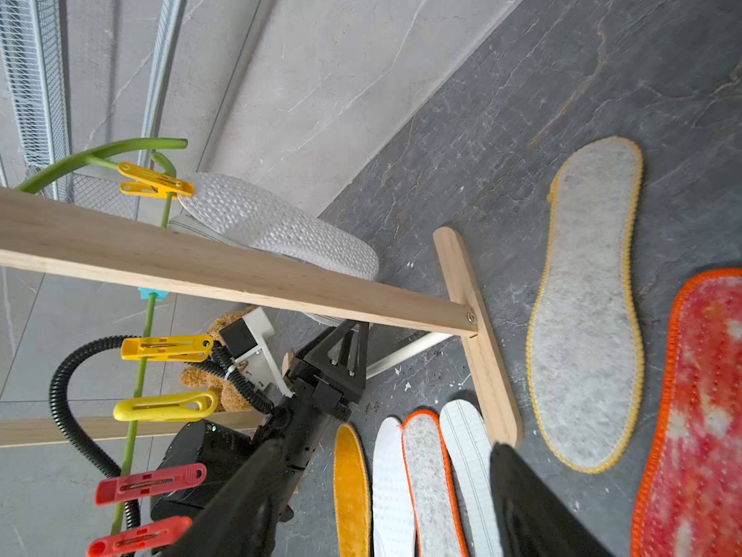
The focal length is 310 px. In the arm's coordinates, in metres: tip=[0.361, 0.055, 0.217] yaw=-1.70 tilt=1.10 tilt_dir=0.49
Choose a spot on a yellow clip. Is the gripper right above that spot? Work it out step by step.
Yellow clip: pixel (148, 409)
Going straight down, the gripper lands at: (604, 428)
Gap right in the picture: about -0.181 m
Gap up in the picture: about 0.009 m
Picture right, in the arm's axes = (cos(yaw), sin(yaw)) = (cos(-1.70), sin(-1.70)) = (-0.129, -0.992)
Picture up, in the arm's axes = (-sin(yaw), cos(yaw)) = (0.992, -0.129)
Move = gap right * picture right + gap up * picture up = -0.181 * (-0.129, -0.992) + 0.009 * (0.992, -0.129) = (0.032, 0.178) m
Target = tip + move = (0.361, 0.055) + (0.032, 0.178) = (0.393, 0.233) m
Length of the move = sqrt(0.032^2 + 0.178^2) = 0.181 m
Lined up (within 0.02 m)? 0.181 >= 0.02, so no
